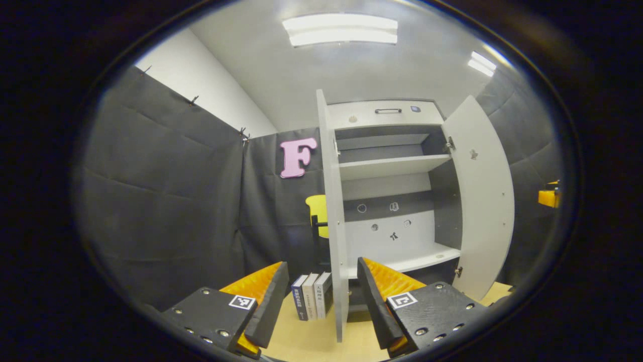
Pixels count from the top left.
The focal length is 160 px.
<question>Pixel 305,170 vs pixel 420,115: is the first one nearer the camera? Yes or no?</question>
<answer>No</answer>
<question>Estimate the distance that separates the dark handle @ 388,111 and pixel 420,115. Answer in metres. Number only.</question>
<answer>0.154</answer>
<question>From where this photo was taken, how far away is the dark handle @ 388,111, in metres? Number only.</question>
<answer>0.585</answer>
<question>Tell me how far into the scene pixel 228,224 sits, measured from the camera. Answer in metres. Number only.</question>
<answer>0.950</answer>
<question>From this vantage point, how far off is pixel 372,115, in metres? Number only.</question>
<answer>0.592</answer>
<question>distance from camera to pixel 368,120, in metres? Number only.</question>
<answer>0.591</answer>
